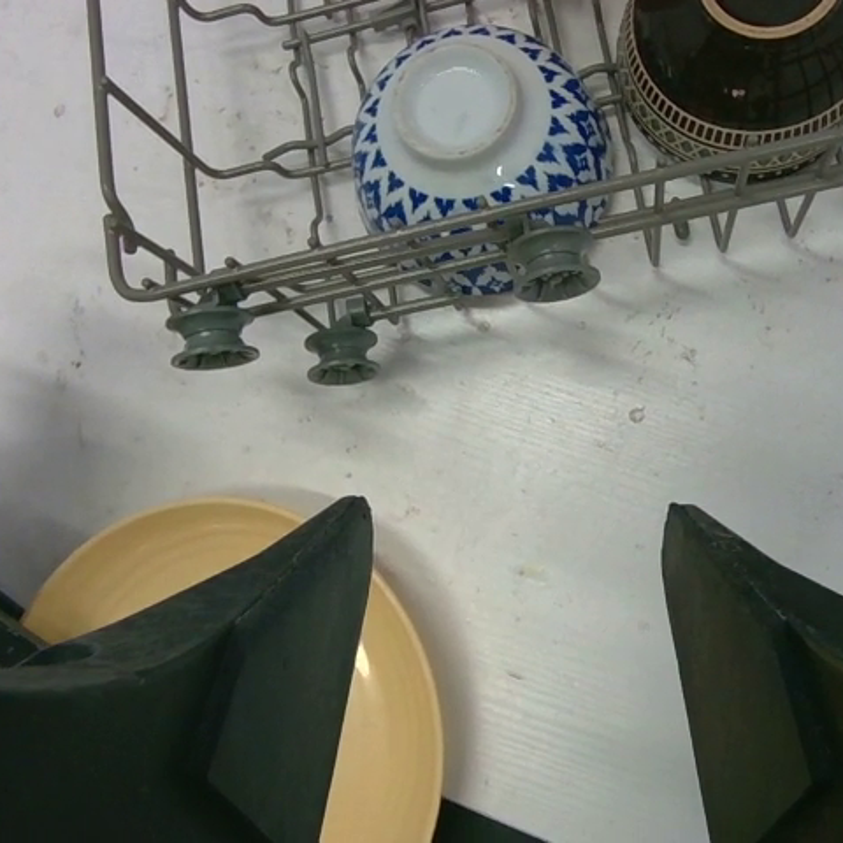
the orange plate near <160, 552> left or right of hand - Left.
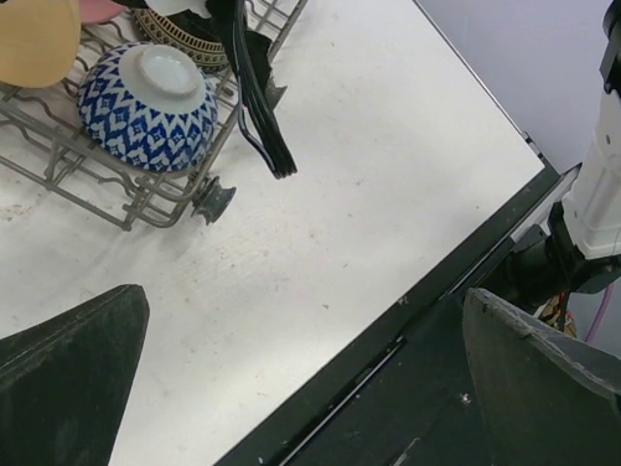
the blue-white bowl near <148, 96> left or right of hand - Left.
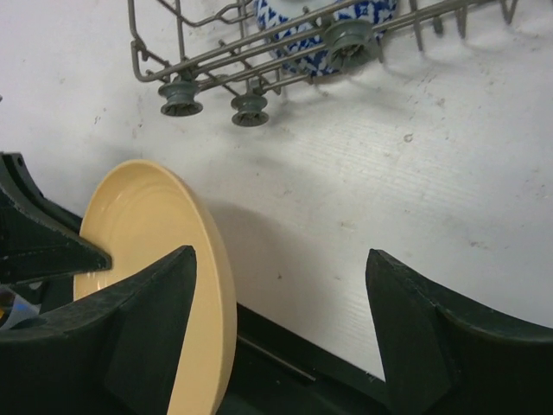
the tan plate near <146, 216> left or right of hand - Left.
